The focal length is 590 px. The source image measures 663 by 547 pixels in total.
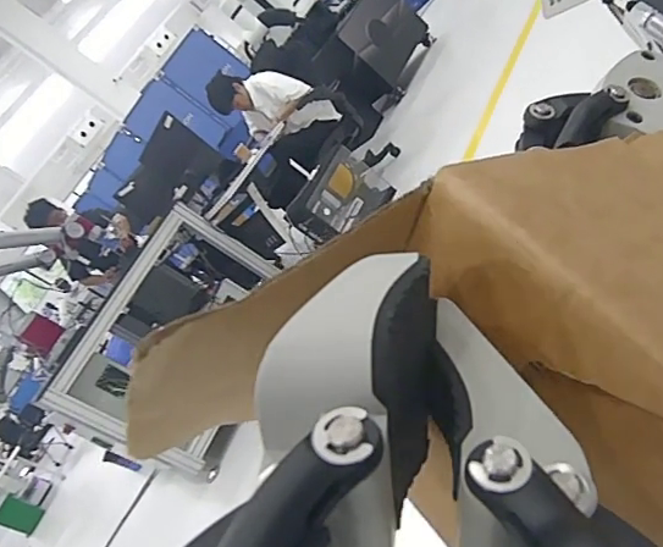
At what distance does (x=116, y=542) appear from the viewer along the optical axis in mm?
3678

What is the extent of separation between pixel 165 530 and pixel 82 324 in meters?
1.142

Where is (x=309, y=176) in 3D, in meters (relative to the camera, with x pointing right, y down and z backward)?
(-0.113, -0.522, -3.239)

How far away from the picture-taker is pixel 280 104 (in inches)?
129.88

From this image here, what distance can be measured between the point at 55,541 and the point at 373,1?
5053mm

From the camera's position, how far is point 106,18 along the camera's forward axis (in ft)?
26.035

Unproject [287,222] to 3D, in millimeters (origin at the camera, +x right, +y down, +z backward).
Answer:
(-225, -265, -3170)

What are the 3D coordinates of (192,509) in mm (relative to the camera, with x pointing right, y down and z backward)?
(-695, 1178, -2954)

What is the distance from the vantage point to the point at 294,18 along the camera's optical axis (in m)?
4.170

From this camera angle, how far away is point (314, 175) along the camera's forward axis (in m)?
3.157

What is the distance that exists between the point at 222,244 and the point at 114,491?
92.67 inches

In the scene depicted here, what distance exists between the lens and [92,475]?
5436 millimetres

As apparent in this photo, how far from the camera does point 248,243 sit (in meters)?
3.473

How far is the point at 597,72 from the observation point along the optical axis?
2131mm

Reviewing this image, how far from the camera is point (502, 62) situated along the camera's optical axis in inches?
119.59
